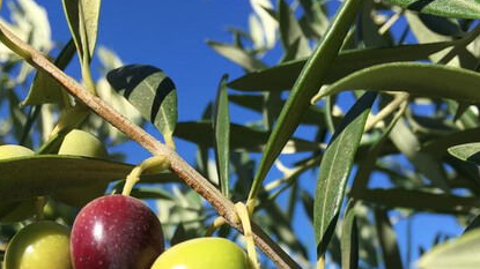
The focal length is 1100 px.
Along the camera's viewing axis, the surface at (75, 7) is 262 millimetres out.
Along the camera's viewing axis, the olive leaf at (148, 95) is 267 millimetres out.
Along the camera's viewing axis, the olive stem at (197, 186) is 224 millimetres out.
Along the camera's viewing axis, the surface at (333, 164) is 257 millimetres out.
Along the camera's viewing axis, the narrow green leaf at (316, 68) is 211 millimetres out.
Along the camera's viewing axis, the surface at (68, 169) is 220 millimetres out.
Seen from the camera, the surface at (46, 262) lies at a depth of 235 millimetres.
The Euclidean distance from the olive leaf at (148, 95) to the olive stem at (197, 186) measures 52 millimetres.
